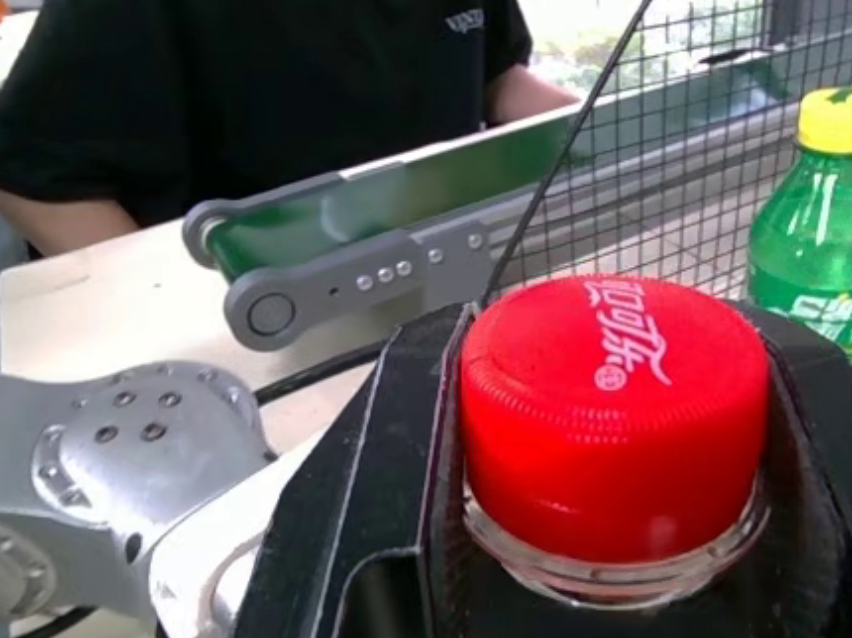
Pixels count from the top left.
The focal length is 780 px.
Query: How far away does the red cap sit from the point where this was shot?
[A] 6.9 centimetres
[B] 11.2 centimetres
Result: [A] 6.9 centimetres
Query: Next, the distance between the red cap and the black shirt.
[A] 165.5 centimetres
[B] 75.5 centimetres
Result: [B] 75.5 centimetres
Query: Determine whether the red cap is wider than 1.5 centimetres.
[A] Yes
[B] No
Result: [A] Yes
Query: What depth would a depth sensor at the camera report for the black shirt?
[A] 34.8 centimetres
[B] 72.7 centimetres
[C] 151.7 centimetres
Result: [B] 72.7 centimetres
